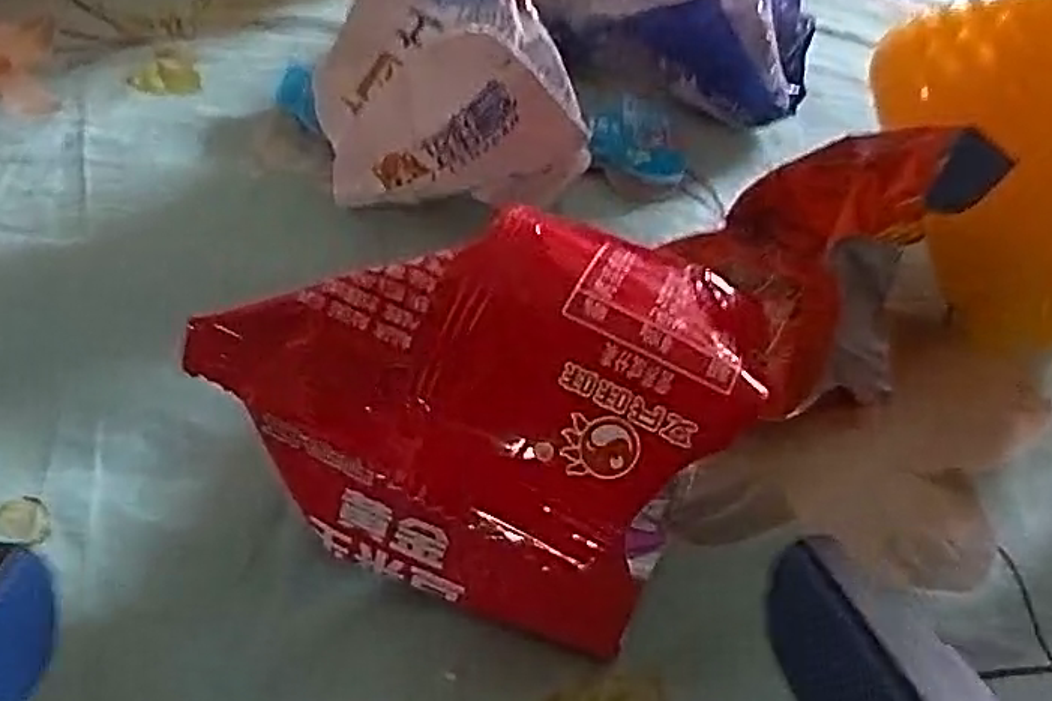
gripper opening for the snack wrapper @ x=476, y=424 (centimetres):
6.3
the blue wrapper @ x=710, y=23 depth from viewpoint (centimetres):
23.0
